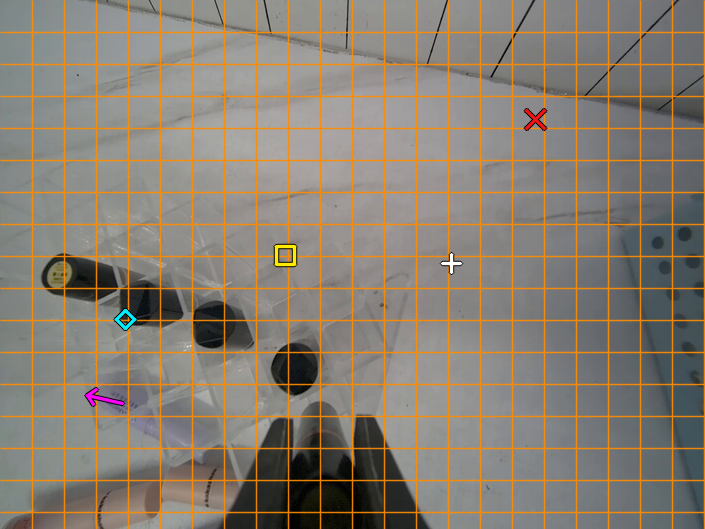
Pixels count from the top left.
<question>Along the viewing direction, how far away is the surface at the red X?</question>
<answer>about 0.250m</answer>
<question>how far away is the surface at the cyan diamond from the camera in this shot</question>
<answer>about 0.124m</answer>
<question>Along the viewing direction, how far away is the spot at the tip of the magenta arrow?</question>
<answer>about 0.189m</answer>
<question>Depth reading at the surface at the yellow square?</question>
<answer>about 0.215m</answer>
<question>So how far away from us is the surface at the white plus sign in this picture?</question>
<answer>about 0.220m</answer>
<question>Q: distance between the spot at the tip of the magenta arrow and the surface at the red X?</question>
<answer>about 0.385m</answer>
